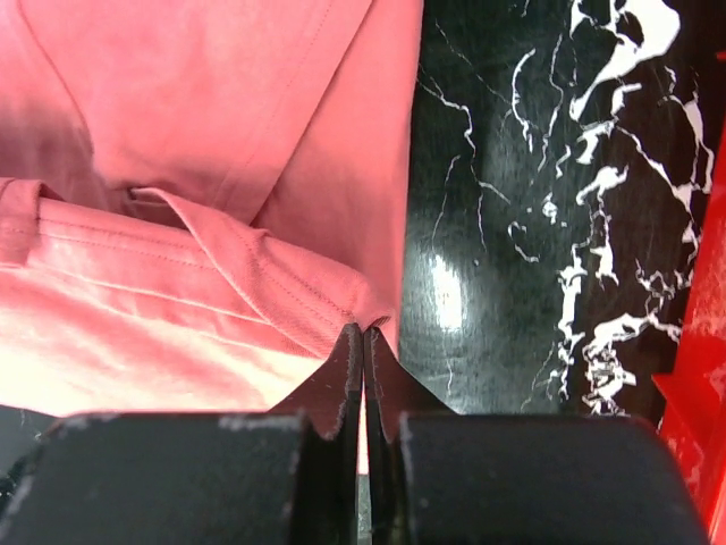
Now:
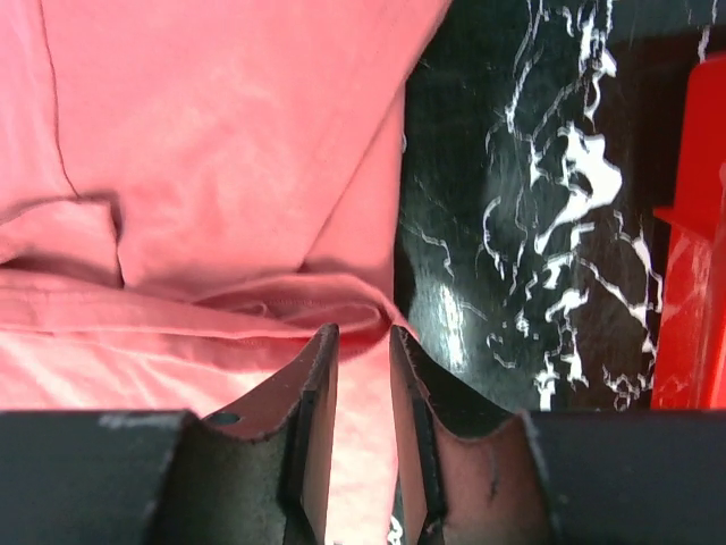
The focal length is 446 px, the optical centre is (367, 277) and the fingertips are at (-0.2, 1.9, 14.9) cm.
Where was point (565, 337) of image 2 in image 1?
[597, 224]
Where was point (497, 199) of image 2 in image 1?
[531, 49]
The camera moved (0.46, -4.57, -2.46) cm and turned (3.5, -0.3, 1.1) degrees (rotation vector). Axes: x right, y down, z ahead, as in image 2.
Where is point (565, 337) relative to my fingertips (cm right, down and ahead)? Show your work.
Same point in image 1: (597, 224)
Lens distortion: small
Corrected for the turn = (597, 224) rotated by (-3.5, 0.3, -1.1) degrees = (598, 247)
Parallax in y = 247 − 337 = -90 px
Pixels from centre = 247 − 277 = -30 px
Depth = (focal length × move down − pixels from centre × move ahead) / parallax = (446 × (-4.57) − (-30) × (-2.46)) / (-90) = (-2038.22 − 73.8) / (-90) = -2112.02 / (-90) = 23.5 cm
Right of the camera = (x − centre x) × depth / focal length = (565 − 367) × 23.5 / 446 = 10.4 cm
Down from the camera = (y − centre y) × depth / focal length = (337 − 277) × 23.5 / 446 = 3.2 cm
From the fingertips = (right, down, depth) − fingertips = (10.4, 3.2, 23.5) − (-0.2, 1.9, 14.9) = (10.6, 1.3, 8.6) cm
Would the fingertips close on that exact spot? no
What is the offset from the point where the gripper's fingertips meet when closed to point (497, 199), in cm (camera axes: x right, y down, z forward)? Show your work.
Same point in image 1: (531, 49)
Lens distortion: small
Corrected for the turn = (531, 49) rotated by (-3.5, 0.3, -1.1) degrees = (525, 79)
Parallax in y = 79 − 199 = -120 px
Pixels from centre = 79 − 277 = -198 px
Depth = (focal length × move down − pixels from centre × move ahead) / parallax = (446 × (-4.57) − (-198) × (-2.46)) / (-120) = (-2038.22 − 487.08) / (-120) = -2525.3 / (-120) = 21.0 cm
Right of the camera = (x − centre x) × depth / focal length = (497 − 367) × 21.0 / 446 = 6.1 cm
Down from the camera = (y − centre y) × depth / focal length = (199 − 277) × 21.0 / 446 = -3.7 cm
From the fingertips = (right, down, depth) − fingertips = (6.1, -3.7, 21.0) − (-0.2, 1.9, 14.9) = (6.3, -5.6, 6.1) cm
Would the fingertips close on that exact spot? no
